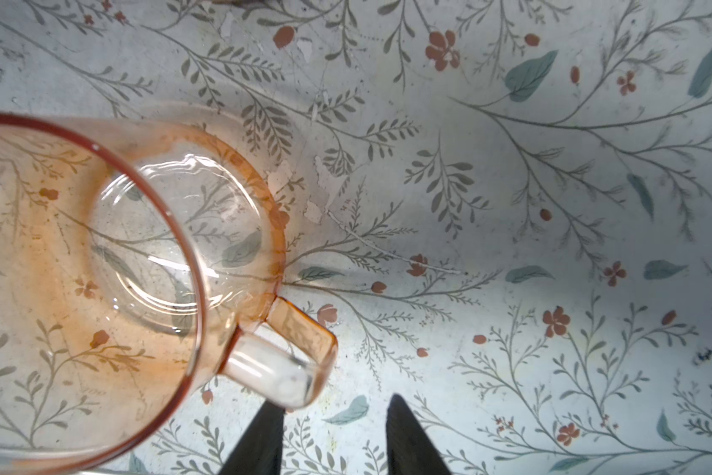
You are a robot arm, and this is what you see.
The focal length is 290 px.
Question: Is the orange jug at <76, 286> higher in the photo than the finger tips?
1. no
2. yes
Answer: 2

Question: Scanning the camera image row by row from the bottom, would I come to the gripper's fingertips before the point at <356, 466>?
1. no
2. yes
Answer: 1

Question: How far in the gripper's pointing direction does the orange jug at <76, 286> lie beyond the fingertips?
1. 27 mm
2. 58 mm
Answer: 2

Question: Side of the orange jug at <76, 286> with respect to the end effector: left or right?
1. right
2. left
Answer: 2

